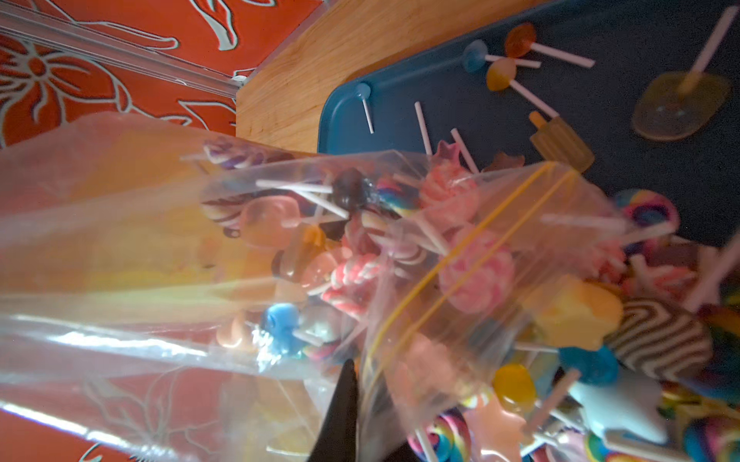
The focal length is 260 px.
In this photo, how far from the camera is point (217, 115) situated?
22.77 inches

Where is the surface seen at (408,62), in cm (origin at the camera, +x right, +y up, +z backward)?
(3.5, 11.2, -19.1)

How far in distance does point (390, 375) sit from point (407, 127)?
0.166 m

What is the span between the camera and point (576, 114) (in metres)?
0.122

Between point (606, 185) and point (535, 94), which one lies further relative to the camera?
point (535, 94)

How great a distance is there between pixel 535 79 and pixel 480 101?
29mm

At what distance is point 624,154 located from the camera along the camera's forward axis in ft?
0.360

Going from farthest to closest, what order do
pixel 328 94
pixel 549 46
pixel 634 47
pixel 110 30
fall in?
pixel 110 30 > pixel 328 94 > pixel 549 46 > pixel 634 47

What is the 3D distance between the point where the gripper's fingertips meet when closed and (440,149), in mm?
135

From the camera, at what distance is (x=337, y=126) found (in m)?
0.267

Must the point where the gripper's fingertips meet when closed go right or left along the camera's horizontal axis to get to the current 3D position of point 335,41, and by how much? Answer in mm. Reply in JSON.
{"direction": "left", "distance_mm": 28}

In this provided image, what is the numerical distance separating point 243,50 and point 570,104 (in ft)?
1.645

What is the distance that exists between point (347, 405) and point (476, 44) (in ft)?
0.596

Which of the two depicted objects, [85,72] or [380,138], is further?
[85,72]

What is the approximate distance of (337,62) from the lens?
273 mm

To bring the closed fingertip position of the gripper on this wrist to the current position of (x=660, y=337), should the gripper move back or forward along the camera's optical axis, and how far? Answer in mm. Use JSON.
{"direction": "back", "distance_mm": 18}

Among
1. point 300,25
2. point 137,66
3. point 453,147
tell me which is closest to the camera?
point 453,147

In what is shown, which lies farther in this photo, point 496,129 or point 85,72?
point 85,72

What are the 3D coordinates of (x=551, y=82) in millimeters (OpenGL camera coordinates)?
(95, 66, -129)

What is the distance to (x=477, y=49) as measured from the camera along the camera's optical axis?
0.502 ft

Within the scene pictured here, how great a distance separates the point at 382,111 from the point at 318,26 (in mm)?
167

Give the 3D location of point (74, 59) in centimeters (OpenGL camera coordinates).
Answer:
(-48.2, 25.8, -43.2)

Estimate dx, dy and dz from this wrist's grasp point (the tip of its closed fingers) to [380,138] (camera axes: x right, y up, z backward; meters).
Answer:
(0.015, 0.119, -0.125)

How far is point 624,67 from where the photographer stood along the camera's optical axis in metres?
0.109

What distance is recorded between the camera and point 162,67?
49.2cm

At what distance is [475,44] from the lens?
153mm

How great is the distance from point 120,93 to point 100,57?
0.054 m
